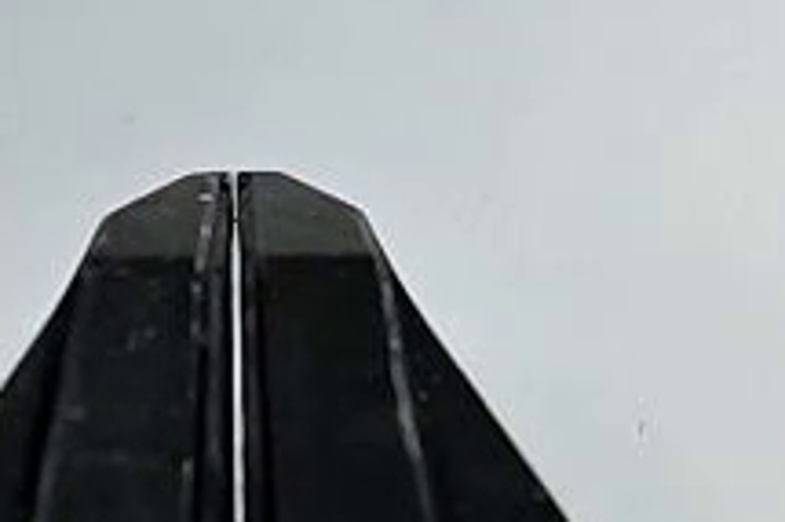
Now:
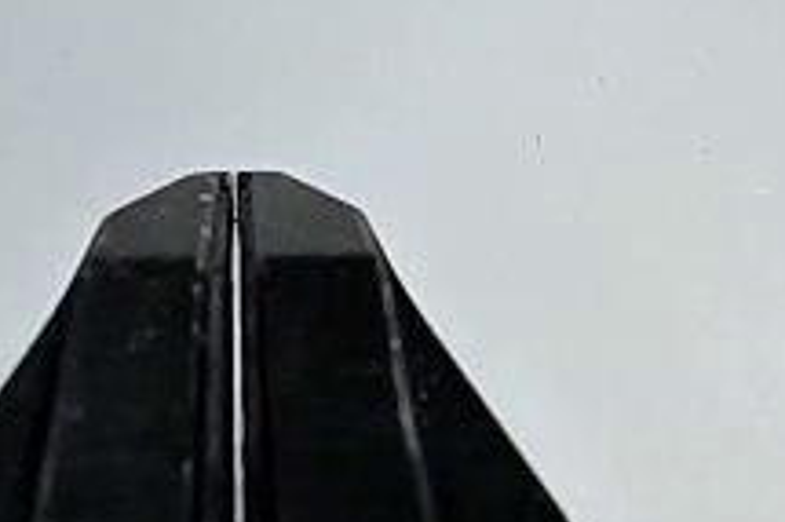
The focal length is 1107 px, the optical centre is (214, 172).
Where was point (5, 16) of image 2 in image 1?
[398, 146]
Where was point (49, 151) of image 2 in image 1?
[465, 306]
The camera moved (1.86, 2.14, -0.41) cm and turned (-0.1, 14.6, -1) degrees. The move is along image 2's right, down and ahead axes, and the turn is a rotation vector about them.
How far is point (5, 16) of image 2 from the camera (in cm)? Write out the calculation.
In image 1: (398, 146)
Lens distortion: small
Corrected for the turn = (398, 146) rotated by (0.1, -14.6, 1) degrees = (114, 145)
Disparity in y = 145 − 16 = 129 px
Pixels from centre = 145 − 172 = -27 px
Depth = (focal length × move down − pixels from centre × move ahead) / disparity = (1107 × 2.14 − (-27) × (-0.41)) / 129 = (2368.98 − 11.07) / 129 = 2357.91 / 129 = 18.3 cm
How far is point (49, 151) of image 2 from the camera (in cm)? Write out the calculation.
In image 1: (465, 306)
Lens distortion: small
Corrected for the turn = (465, 306) rotated by (0.1, -14.6, 1) degrees = (176, 303)
Disparity in y = 303 − 151 = 152 px
Pixels from centre = 303 − 172 = 131 px
Depth = (focal length × move down − pixels from centre × move ahead) / disparity = (1107 × 2.14 − 131 × (-0.41)) / 152 = (2368.98 − (-53.71)) / 152 = 2422.69 / 152 = 15.9 cm
